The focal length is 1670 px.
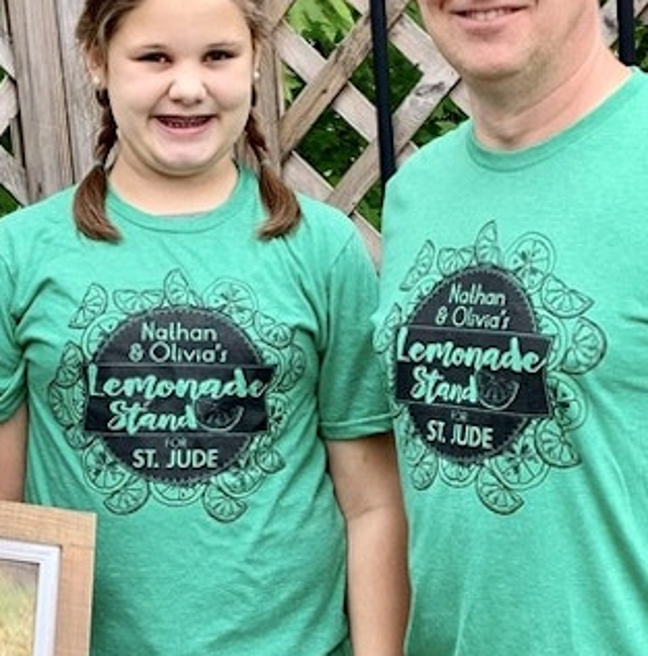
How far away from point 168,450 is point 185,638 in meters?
0.26

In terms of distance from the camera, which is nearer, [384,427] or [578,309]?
[578,309]

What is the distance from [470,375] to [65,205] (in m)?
0.67

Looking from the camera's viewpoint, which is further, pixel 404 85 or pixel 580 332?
pixel 404 85

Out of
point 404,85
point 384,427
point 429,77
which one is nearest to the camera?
point 384,427

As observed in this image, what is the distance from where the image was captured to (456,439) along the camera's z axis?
2.08 meters

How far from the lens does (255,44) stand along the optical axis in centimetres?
234

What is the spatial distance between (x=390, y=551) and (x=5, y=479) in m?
0.56

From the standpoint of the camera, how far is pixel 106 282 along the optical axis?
2.29m

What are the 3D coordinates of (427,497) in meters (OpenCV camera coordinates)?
(0.13, 0.22, 2.13)

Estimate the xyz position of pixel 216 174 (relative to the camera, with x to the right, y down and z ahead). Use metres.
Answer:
(-0.15, -0.22, 2.36)

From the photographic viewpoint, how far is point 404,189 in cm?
226

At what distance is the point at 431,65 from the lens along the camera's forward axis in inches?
112

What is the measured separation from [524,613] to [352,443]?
0.42 metres

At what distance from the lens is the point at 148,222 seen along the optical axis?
2322mm

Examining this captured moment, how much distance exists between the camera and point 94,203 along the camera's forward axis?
7.67 feet

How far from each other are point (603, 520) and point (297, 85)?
149 cm

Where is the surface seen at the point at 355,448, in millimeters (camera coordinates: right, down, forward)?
(44, 171, 2382)

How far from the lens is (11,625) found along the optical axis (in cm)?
223

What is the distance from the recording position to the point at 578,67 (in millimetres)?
2060

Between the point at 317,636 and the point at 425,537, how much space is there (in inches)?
11.9

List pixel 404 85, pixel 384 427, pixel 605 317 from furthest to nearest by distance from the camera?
1. pixel 404 85
2. pixel 384 427
3. pixel 605 317
